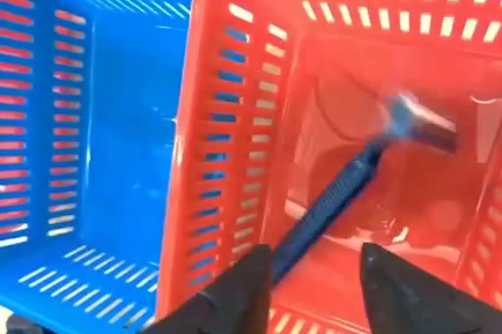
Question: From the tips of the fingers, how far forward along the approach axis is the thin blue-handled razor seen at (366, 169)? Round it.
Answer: The forward distance from the fingertips along the approach axis to the thin blue-handled razor seen at (366, 169) is 0.05 metres.

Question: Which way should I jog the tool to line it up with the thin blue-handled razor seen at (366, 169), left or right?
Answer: The thin blue-handled razor seen at (366, 169) lies to the gripper's right.

